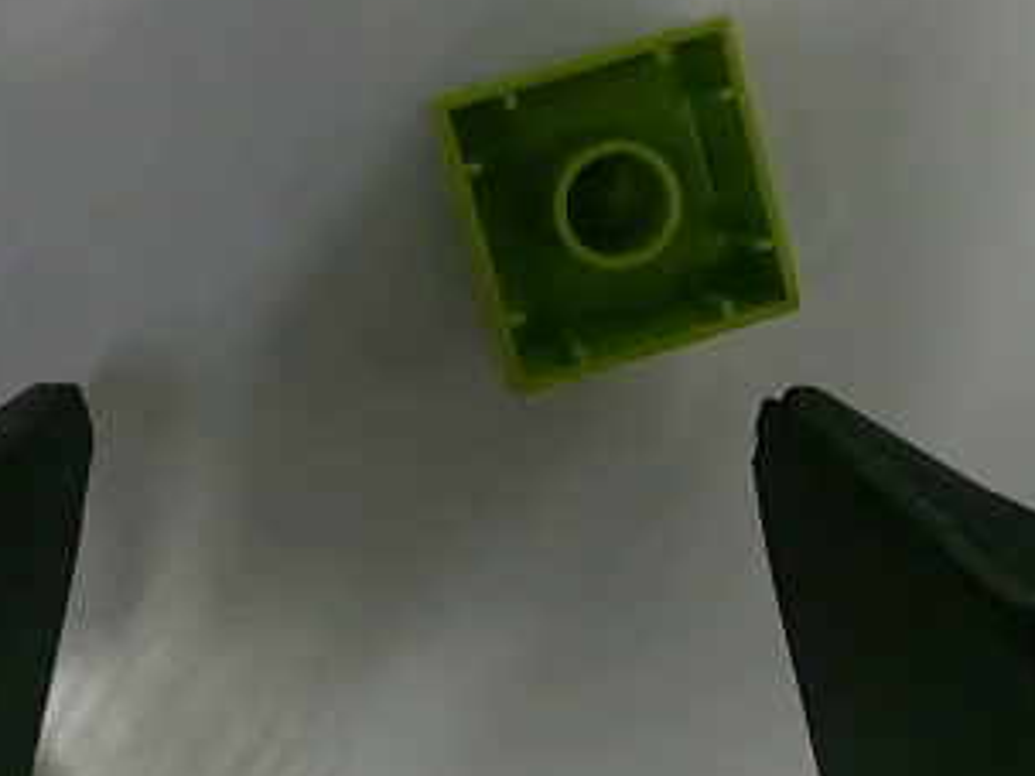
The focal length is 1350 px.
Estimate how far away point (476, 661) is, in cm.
16.2
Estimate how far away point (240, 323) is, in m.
0.15
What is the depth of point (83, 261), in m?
0.15
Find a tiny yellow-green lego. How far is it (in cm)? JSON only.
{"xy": [609, 176], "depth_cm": 14.1}
